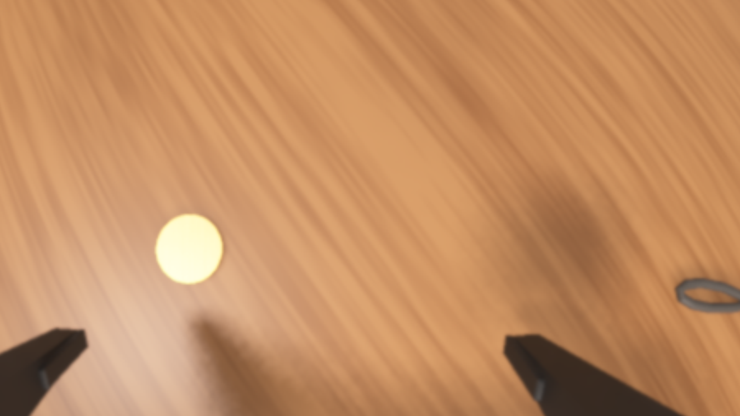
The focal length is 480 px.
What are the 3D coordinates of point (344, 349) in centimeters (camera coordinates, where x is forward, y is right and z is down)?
(15.6, -0.8, 4.7)

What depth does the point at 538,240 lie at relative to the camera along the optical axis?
168 mm

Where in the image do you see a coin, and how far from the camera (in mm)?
[189,249], 157 mm

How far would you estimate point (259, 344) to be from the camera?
154 mm

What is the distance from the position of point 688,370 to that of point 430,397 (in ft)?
0.366

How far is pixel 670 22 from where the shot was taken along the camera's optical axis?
19.7cm

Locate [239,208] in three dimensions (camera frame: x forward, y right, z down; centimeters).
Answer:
(16.3, -4.6, 0.0)

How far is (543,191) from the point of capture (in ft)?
0.566

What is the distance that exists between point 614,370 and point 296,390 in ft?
0.385

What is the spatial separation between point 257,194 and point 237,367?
6.0cm

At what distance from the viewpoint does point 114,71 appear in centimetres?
17.1

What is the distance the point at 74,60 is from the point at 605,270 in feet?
0.765

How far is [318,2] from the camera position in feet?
0.601

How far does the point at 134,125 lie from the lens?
0.546 feet

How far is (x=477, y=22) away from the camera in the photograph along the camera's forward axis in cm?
18.6
